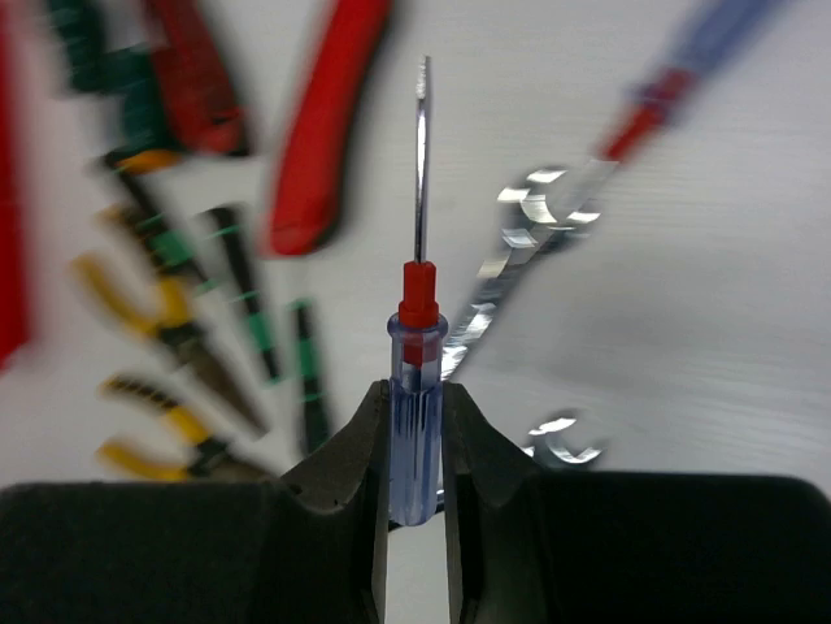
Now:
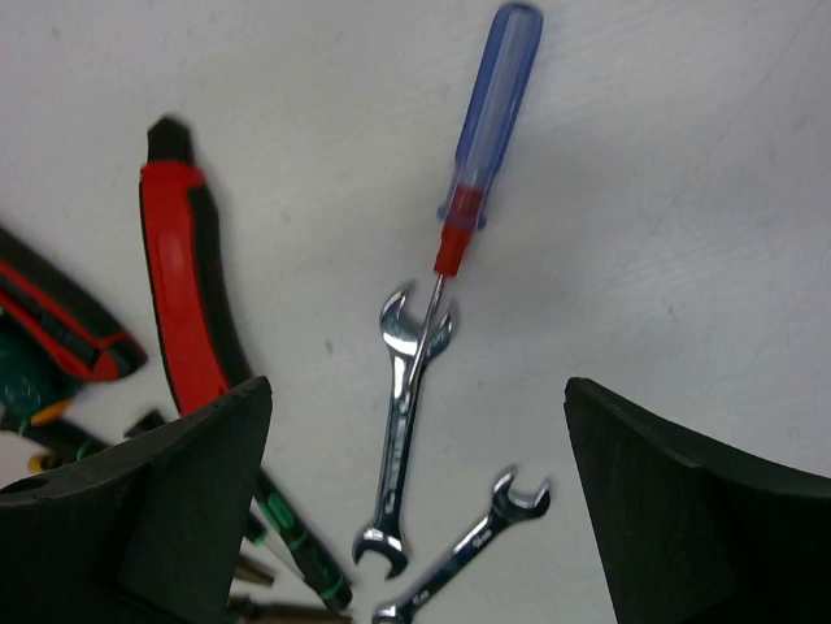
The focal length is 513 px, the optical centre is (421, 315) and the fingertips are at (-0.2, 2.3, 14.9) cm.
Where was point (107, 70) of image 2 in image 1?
out of view
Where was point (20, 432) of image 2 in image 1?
[116, 169]
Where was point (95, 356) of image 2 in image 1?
[220, 121]
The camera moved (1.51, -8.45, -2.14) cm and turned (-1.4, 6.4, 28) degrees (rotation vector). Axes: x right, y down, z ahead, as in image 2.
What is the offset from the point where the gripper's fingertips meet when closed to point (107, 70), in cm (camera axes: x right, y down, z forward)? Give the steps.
In image 1: out of view, so can't triangulate
Depth by eye ≈ 23.0 cm
Right of the camera ≈ -14.3 cm
Down from the camera ≈ -11.1 cm
From the fingertips = (right, down, depth) - fingertips = (-14.3, -11.1, 23.0) - (-0.2, 2.3, 14.9) = (-14.1, -13.4, 8.1) cm
Between the fingers? no
